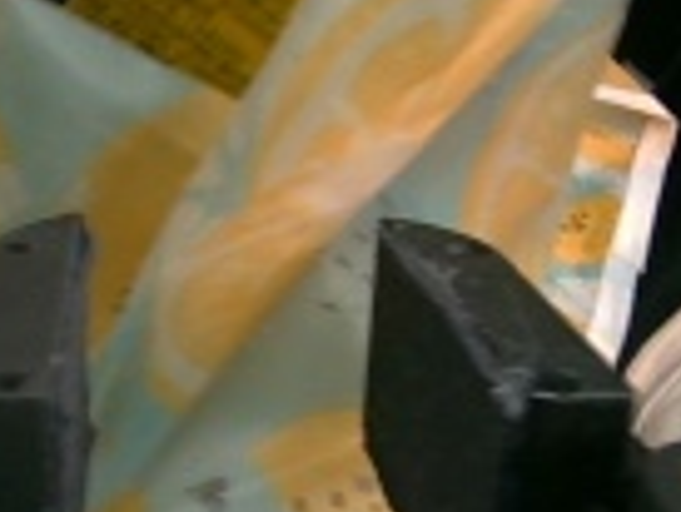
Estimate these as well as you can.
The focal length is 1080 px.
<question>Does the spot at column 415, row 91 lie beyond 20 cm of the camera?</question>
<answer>Nope</answer>
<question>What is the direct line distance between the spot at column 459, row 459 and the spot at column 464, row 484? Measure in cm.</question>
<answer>Around 0.2 cm, point to point.</answer>
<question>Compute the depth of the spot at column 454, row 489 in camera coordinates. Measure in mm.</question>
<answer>That's 86 mm.</answer>
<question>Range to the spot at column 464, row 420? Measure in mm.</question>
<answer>Looks like 84 mm.</answer>
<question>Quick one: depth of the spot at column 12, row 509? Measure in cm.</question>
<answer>The depth is 7.1 cm.</answer>
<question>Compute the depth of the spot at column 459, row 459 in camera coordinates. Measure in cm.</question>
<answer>8.5 cm.</answer>
